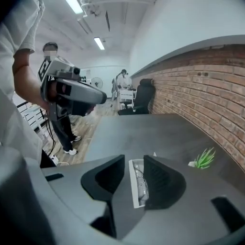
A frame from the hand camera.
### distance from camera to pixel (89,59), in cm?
Pixel (89,59) sits about 335 cm away.

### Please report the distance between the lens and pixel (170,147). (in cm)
Pixel (170,147) sits about 31 cm away.

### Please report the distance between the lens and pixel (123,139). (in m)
Somewhere near 0.40 m.

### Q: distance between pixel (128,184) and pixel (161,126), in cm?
Straight line: 43 cm.

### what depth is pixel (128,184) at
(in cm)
The camera is 20 cm from pixel (128,184).

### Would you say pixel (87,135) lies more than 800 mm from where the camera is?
Yes.

